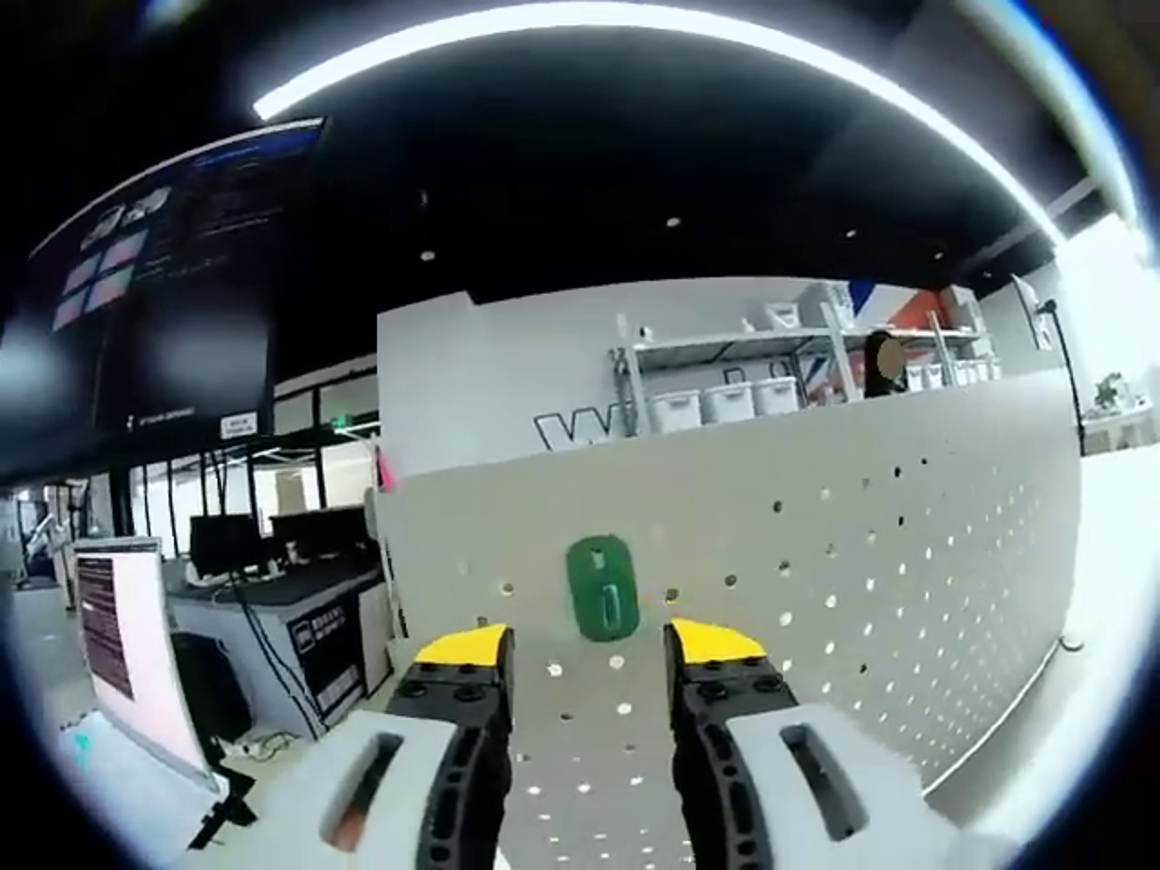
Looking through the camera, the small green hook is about 14.1 cm away.
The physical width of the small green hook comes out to 2.5 cm.
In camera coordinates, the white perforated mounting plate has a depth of 14.2 cm.
